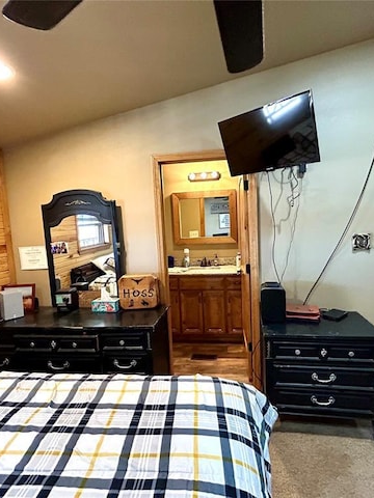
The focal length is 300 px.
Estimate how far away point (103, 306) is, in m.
2.48
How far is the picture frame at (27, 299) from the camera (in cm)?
262.5
